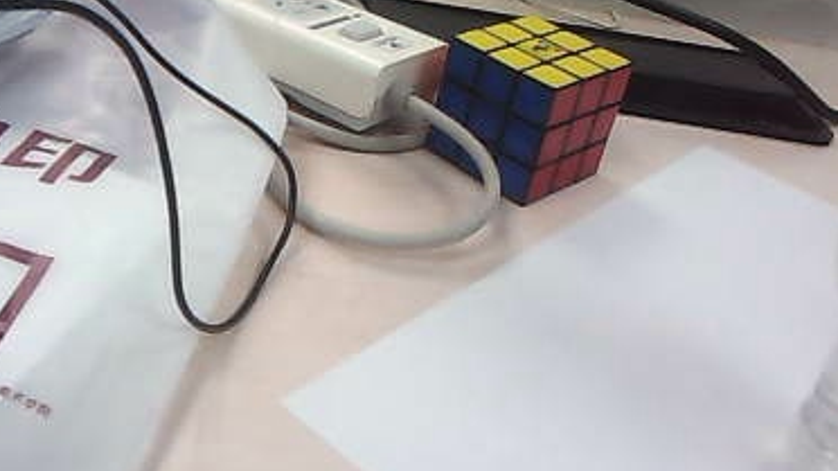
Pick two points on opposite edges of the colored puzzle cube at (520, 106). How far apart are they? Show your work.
Physical span ~ 7.7 cm
Opposite edges: (443, 79), (607, 137)
Span in pixels = sqrt((607 - 443)**2 + (137 - 79)**2) = 174 px
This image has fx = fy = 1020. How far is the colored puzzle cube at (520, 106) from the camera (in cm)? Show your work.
Depth = focal length * physical span / span in pixels = 1020 * 7.7 / 174 = 45.1 cm
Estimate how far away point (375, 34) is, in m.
0.47
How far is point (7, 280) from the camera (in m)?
0.31
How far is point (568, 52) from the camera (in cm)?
44.6
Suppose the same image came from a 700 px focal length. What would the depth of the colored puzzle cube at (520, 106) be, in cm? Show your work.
Depth = focal length * physical span / span in pixels = 700 * 7.7 / 174 = 31.0 cm
